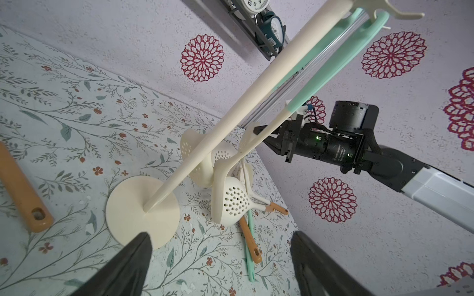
Q: Quick one: lateral offset from the jaws to the teal handle seen at (366, 32)?
[A] right 119 mm [B] left 119 mm
A: A
Q: Advance the TCP 60 mm along its approach direction: would it remain short of the teal handle seen at (366, 32)?
[A] No [B] Yes
A: B
Q: in gripper frame, up/down to the teal handle seen at (366, 32)?
[A] up 106 mm [B] down 106 mm
A: A
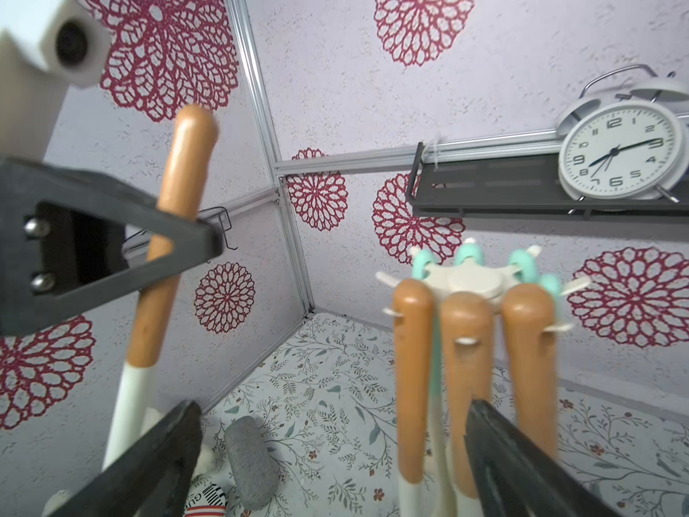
Q: Quick one: lateral offset from the jaws to the brown handle seen at (527, 309)?
[A] right 79 mm [B] left 79 mm
A: A
Q: Advance the TCP 100 mm along its approach direction: would it remain short of the wooden handle seen at (412, 304)?
[A] Yes [B] No
A: B
Q: in gripper frame, up/down to the wooden handle seen at (412, 304) (millimeters)?
A: up 4 mm
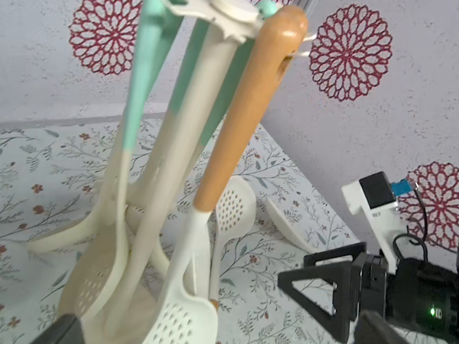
Q: Quick one: lateral offset from the jaws to the brown handle seen at (283, 30)?
[A] right 26 mm [B] left 26 mm
A: A
Q: Advance the TCP 60 mm along its approach direction: would it remain short of the brown handle seen at (283, 30)?
[A] No [B] Yes
A: B
Q: in gripper frame, up/down to the brown handle seen at (283, 30)?
[A] down 71 mm [B] up 71 mm
A: B
